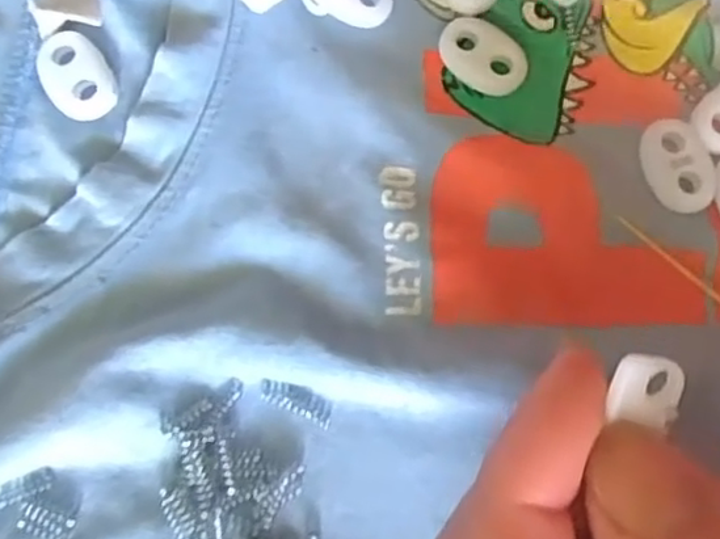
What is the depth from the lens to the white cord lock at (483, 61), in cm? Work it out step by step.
Edges: (444, 28), (520, 86)
True size across the line of sight ≈ 2.3 cm
Size in pixels = √((520 - 444)² + (86 - 28)²) = 96 px
Focal length ≈ 790 px
Depth = focal length × true size / size in pixels = 790 × 2.3 / 96 = 18.9 cm
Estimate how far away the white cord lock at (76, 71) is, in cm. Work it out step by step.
Edges: (52, 34), (100, 118)
True size across the line of sight ≈ 2.3 cm
Size in pixels = √((100 - 52)² + (118 - 34)²) = 97 px
Depth = focal length × true size / size in pixels = 790 × 2.3 / 97 = 18.7 cm
